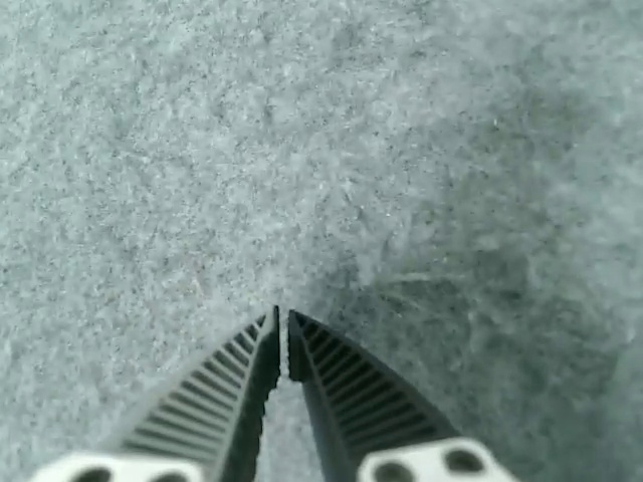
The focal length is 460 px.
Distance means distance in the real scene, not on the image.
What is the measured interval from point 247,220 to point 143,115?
0.056 m

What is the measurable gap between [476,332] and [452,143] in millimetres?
61

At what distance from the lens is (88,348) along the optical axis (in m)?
0.161

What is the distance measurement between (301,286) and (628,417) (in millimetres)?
105

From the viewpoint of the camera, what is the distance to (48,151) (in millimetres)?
171

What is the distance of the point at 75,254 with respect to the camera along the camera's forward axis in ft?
0.544

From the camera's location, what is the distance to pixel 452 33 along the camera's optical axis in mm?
154

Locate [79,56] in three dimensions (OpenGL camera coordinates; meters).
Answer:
(-0.088, 0.069, -0.174)

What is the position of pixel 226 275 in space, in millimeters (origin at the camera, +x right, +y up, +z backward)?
(-29, -13, -157)

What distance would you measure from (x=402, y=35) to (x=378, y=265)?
78 millimetres

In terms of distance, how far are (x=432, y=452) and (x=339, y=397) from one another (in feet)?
0.081

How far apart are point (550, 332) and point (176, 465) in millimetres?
115

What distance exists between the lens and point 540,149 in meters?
0.146

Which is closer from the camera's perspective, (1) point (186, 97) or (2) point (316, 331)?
(2) point (316, 331)

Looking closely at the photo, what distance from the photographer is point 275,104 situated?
0.527 ft

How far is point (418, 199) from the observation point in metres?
0.150

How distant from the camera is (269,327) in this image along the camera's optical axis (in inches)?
4.63

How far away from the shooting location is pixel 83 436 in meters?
0.158

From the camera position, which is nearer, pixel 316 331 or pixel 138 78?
pixel 316 331

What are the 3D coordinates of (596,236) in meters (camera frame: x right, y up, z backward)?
(0.087, 0.000, -0.140)
